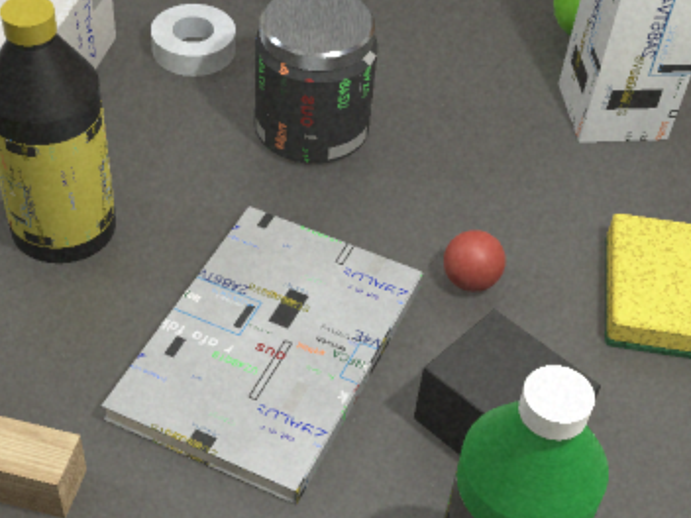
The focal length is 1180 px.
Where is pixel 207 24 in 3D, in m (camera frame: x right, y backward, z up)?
(-0.107, -0.923, 0.181)

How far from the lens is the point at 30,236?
75.2 cm

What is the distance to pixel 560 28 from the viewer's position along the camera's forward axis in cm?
97.3

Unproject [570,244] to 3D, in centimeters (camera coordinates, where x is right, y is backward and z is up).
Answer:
(15.3, -80.9, 1.0)

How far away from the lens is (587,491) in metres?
0.521

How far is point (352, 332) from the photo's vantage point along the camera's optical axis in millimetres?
725

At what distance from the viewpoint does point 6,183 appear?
0.726m

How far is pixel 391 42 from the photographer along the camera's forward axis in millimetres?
947

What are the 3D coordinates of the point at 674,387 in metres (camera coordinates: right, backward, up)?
(0.203, -0.731, -0.080)

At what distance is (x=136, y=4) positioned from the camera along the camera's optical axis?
0.958 metres

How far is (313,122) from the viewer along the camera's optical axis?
2.657 ft

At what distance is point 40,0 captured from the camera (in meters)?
0.670
